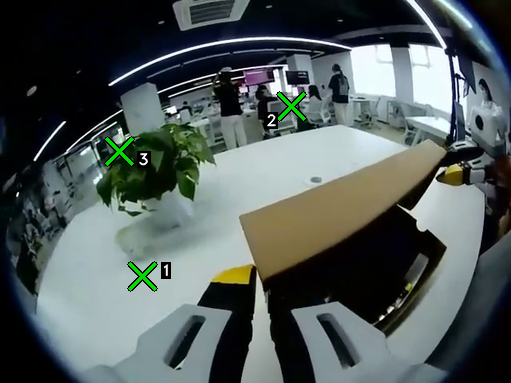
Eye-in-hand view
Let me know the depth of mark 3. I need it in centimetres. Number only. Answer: 30.3
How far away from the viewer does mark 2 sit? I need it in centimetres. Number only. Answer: 265.4
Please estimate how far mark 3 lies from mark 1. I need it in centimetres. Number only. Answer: 32.6
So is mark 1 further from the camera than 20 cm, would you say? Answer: yep
